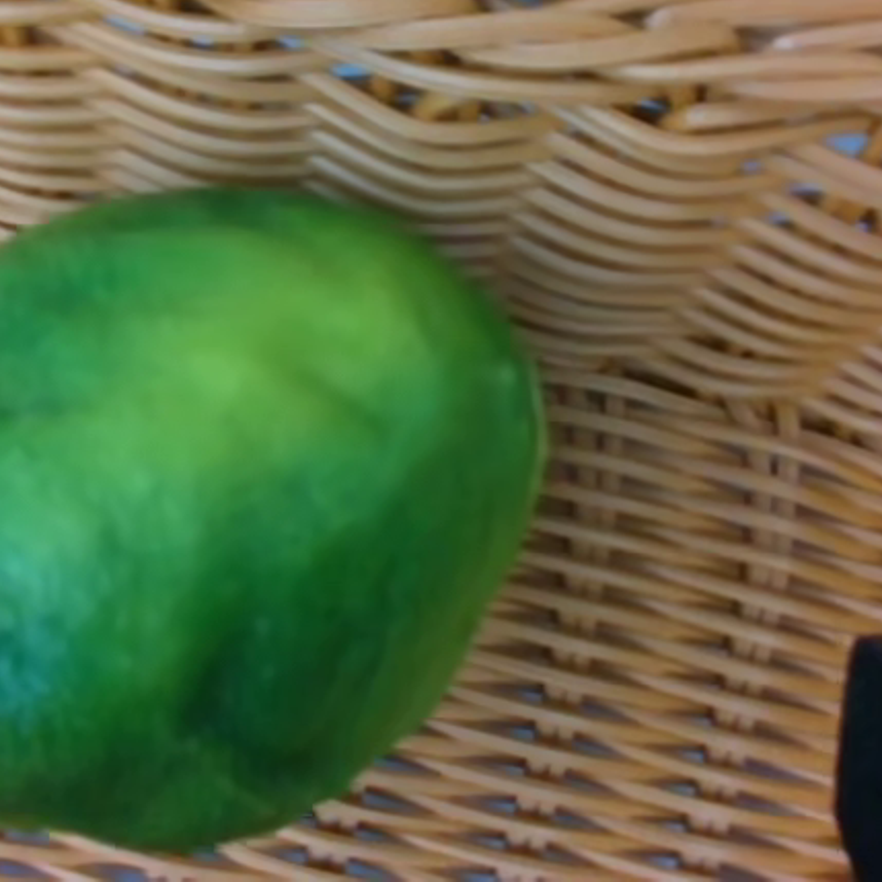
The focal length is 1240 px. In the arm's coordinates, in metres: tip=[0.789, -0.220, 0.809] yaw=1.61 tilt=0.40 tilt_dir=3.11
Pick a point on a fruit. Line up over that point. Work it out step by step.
Fruit: at (169, 510)
Going straight down, the gripper lands at: (358, 715)
Gap right in the image ~ -0.016 m
Gap up in the image ~ 0.021 m
Image right, in the arm's axes = (cos(yaw), sin(yaw)) = (cos(1.61), sin(1.61)) = (-0.039, 0.999)
Image up, in the arm's axes = (-sin(yaw), cos(yaw)) = (-0.999, -0.039)
Move = gap right * image right + gap up * image up = -0.016 * (-0.039, 0.999) + 0.021 * (-0.999, -0.039) = (-0.020, -0.017) m
Target = tip + move = (0.789, -0.220) + (-0.020, -0.017) = (0.769, -0.237) m
Length of the move = sqrt((-0.020)**2 + (-0.017)**2) = 0.026 m
Already lined up (within 0.02 m)? 0.026 >= 0.02, so no
